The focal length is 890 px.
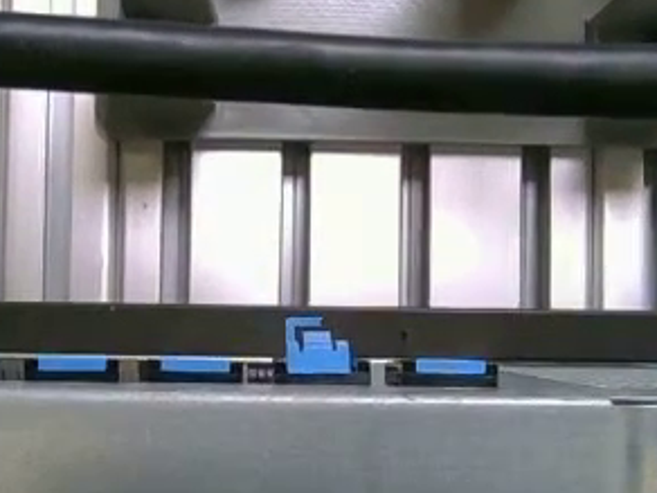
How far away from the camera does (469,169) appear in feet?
0.983

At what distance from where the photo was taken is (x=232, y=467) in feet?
0.381

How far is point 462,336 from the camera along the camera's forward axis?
0.276 m

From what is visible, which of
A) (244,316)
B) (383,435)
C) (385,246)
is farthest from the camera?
(385,246)

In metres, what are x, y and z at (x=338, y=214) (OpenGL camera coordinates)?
(0.003, 0.010, -0.294)

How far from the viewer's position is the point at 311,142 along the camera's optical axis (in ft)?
0.972

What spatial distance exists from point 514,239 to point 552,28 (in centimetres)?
7.0

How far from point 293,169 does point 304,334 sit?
0.139 metres

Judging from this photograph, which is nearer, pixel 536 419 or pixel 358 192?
pixel 536 419

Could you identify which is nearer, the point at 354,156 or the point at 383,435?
the point at 383,435

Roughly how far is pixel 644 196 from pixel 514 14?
0.242 ft

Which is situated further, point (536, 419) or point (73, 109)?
point (73, 109)

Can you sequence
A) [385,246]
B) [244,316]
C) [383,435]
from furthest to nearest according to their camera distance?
[385,246] → [244,316] → [383,435]

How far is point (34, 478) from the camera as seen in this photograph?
114mm

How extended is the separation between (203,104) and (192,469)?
7.30 inches

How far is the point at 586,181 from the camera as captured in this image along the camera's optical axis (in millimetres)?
302

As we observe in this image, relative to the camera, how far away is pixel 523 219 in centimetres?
29.9

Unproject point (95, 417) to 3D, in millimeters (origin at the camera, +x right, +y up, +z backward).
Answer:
(-31, -23, -116)

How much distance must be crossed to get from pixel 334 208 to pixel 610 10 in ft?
0.337

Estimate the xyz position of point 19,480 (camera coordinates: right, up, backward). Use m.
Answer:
(-0.042, -0.031, -0.114)

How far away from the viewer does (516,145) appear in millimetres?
300

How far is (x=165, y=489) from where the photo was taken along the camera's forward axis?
11.5 centimetres

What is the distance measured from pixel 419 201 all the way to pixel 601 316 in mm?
68
